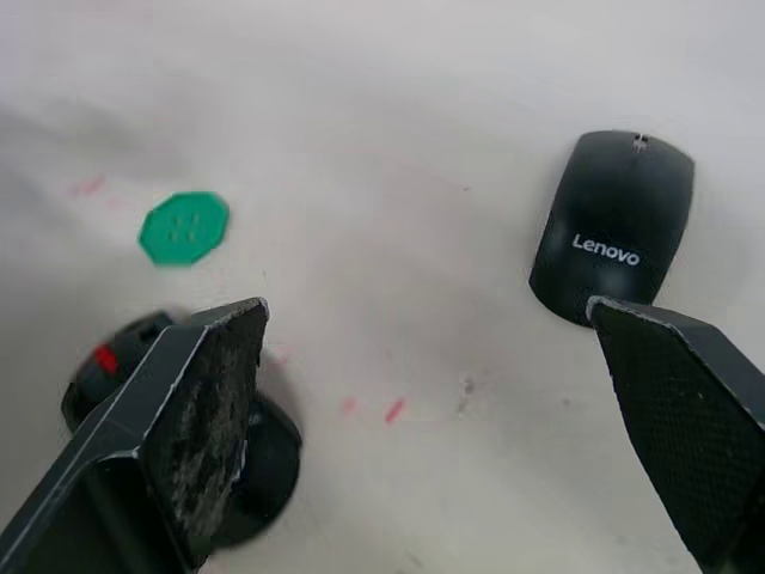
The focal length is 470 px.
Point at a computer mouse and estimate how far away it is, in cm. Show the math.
Location: (611, 226)
Endpoints: (551, 209), (676, 251)
Size in the image = √((676 - 551)² + (251 - 209)²) = 132 px
Physical size ≈ 5.3 cm
Distance from the camera = focal length · physical size / size in the image = 470 · 5.3 / 132 = 18.9 cm
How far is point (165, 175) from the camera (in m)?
0.27
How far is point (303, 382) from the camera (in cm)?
19.6
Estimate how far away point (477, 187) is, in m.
0.23
